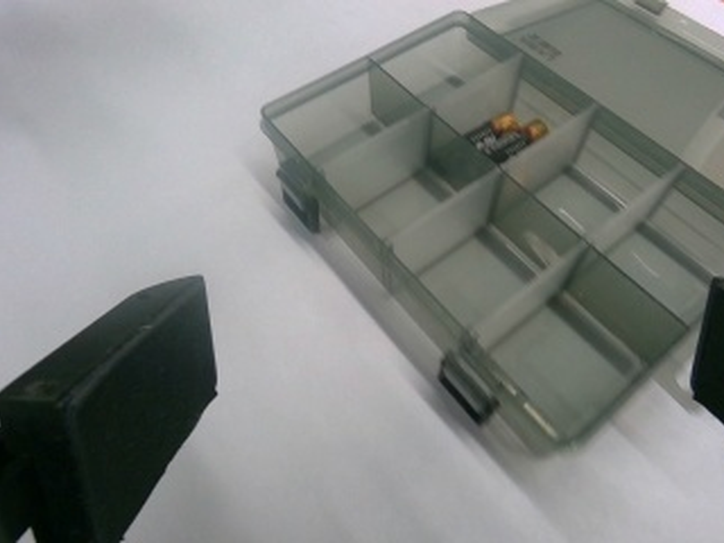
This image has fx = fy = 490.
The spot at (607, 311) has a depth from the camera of 7.8 inches.
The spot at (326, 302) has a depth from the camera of 9.0 inches.
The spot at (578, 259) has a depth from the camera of 7.5 inches.
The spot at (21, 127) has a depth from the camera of 11.8 inches.
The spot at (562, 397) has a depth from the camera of 7.8 inches.
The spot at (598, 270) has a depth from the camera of 7.4 inches.
